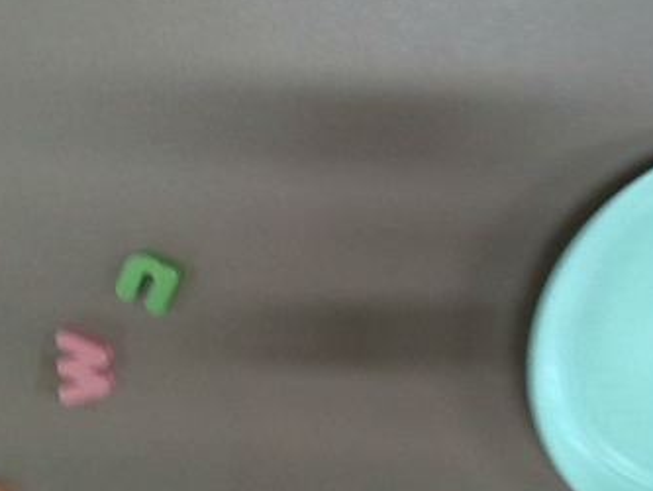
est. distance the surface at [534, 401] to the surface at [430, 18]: 0.166 m
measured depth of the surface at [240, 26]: 0.323 m
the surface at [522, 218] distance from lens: 0.328 m
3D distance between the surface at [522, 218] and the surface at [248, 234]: 0.122 m
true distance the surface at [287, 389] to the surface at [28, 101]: 0.171 m
